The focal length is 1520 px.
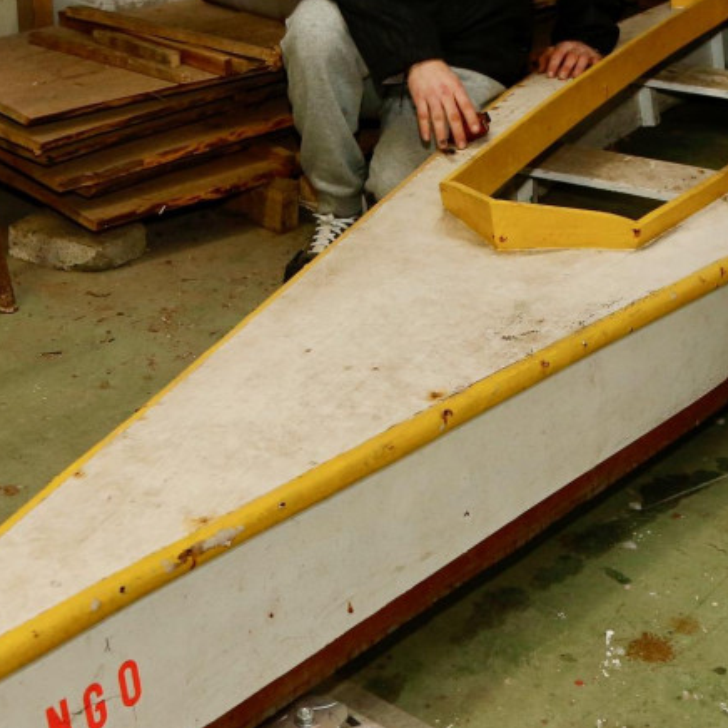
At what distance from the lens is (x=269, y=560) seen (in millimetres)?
2115

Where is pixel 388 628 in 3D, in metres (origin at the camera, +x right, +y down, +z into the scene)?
(0.04, 0.41, 2.41)

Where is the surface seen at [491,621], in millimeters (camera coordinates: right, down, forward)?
(232, 465, 2751)

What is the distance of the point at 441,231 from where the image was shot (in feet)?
9.64

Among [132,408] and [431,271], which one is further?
[132,408]

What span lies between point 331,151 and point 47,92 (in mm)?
778

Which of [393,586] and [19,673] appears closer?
[19,673]

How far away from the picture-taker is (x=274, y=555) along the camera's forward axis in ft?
6.95

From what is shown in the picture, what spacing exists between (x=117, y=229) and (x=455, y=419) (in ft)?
6.25

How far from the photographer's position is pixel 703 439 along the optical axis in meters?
3.32

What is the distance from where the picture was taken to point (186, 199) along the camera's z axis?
402 cm

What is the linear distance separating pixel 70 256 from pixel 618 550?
1732 millimetres

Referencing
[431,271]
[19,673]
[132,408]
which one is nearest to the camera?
[19,673]

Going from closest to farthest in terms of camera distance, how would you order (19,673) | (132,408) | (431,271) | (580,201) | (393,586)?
(19,673) < (393,586) < (431,271) < (132,408) < (580,201)

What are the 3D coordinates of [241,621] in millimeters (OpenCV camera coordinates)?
(-164, 351, 2114)

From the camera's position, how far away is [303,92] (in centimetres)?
368

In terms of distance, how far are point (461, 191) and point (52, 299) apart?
1.33m

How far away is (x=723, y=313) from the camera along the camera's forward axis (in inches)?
114

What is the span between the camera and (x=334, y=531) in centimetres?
219

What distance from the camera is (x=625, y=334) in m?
2.62

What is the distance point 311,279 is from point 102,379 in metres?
0.89

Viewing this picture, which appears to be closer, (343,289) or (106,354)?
(343,289)

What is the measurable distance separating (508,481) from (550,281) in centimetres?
43
